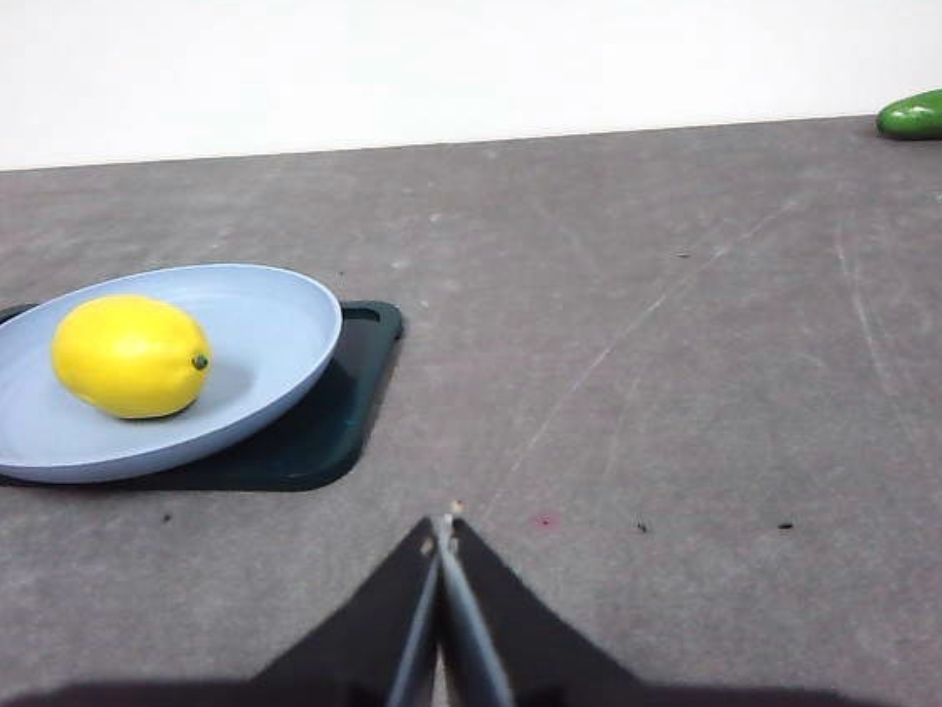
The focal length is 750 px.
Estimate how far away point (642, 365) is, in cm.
38.7
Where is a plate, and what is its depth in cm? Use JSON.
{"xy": [0, 410], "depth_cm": 37.9}
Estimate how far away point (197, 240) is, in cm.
59.1
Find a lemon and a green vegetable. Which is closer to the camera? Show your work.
Lemon: at (131, 355), depth ≈ 33.8 cm
Green vegetable: at (934, 115), depth ≈ 60.7 cm
Comparison: 33.8 < 60.7
Closer: lemon
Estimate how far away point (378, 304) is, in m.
0.454
